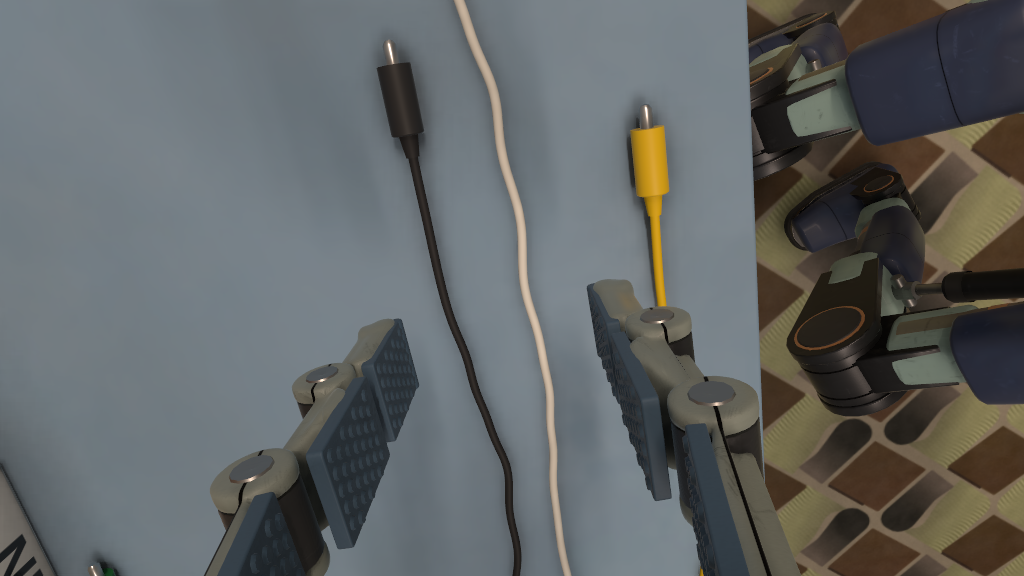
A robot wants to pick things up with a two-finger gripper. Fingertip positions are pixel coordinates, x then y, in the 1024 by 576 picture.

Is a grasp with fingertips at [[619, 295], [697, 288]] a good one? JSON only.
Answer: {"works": false, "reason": "off_balance"}

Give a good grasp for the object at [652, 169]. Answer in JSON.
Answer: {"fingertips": [[610, 215], [691, 202]]}

